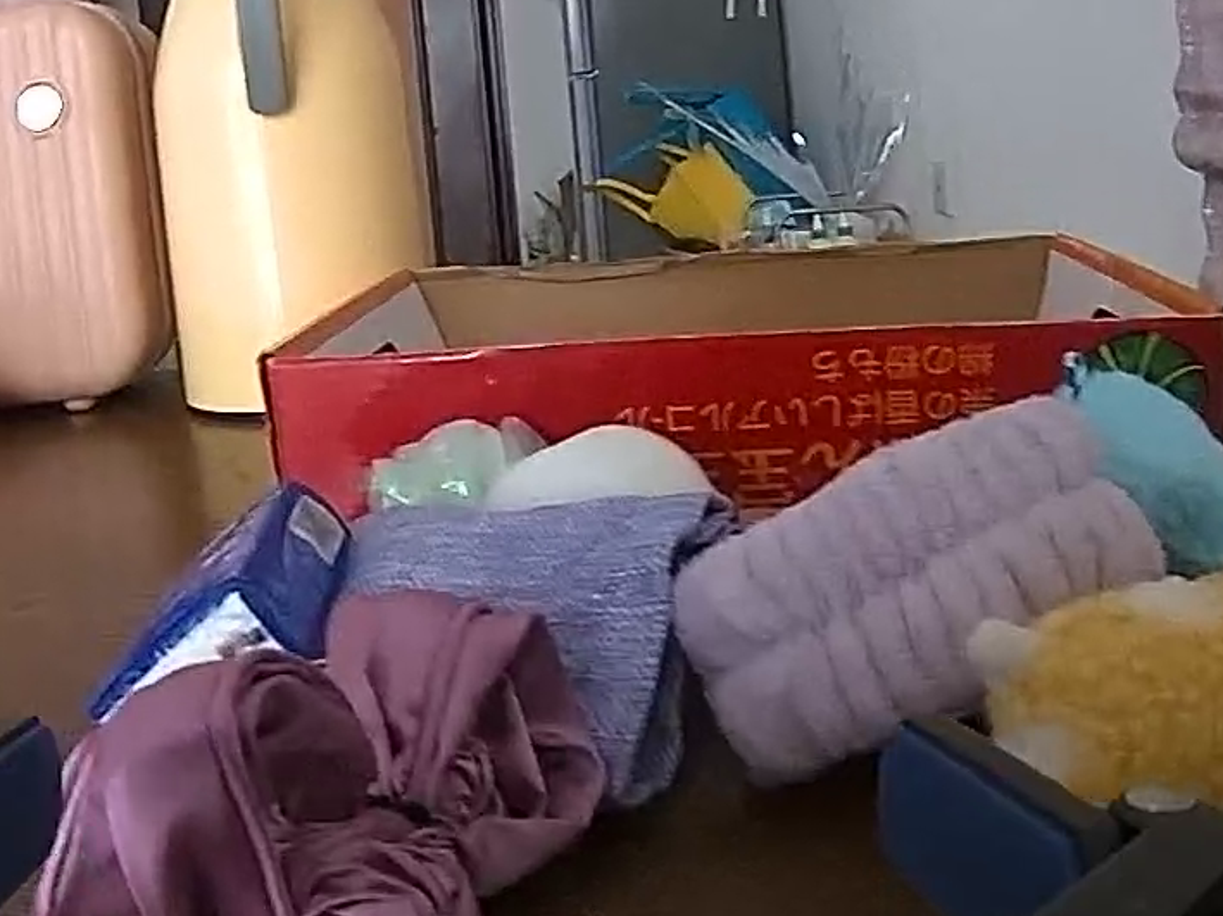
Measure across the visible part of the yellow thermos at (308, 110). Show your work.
Real span ≈ 13.6 cm
Edges: (155, 129), (409, 99)
Span in pixels = √((409 − 155)² + (129 − 99)²) = 256 px
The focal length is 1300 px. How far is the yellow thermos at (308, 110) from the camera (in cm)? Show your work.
Distance = focal length × real span ÷ span in pixels = 1300 × 13.6 ÷ 256 = 69.1 cm
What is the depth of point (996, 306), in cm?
59.8
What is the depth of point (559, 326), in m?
0.634
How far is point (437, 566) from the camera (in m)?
0.303
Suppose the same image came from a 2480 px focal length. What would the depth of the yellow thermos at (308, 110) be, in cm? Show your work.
Distance = focal length × real span ÷ span in pixels = 2480 × 13.6 ÷ 256 = 131.8 cm
